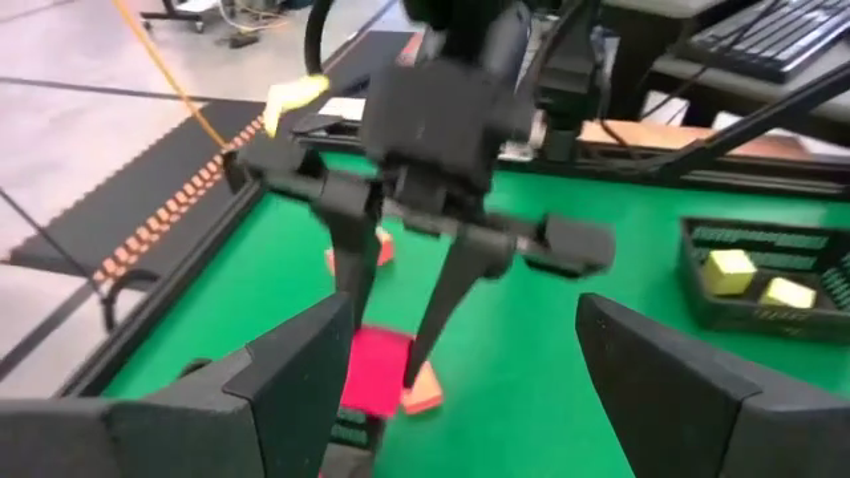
[request] If the arm is centered on the yellow-green block at (786, 294) and needs to be centered on the magenta-pink block at (379, 344), does it move right or left in the camera view?
[reply] left
[request] Which side should I shove the yellow-green block at (786, 294) from, left or right, so it slides out of the frame across the more distant side edge?
[reply] right
[request] Under the rule 'ignore the yellow-green block at (786, 294) unless it is the farther of it and the magenta-pink block at (379, 344) from the lens', is the yellow-green block at (786, 294) ignored?
[reply] no
